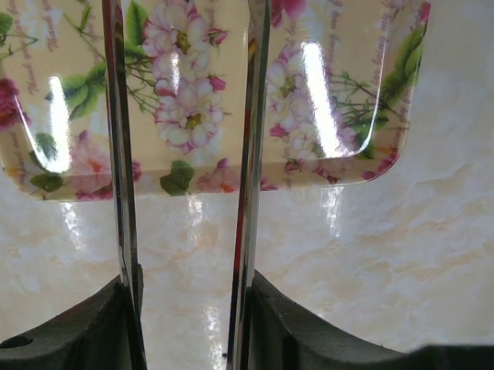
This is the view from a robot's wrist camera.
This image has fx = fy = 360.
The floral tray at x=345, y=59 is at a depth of 7 inches.
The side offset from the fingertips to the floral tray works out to 3 inches right.
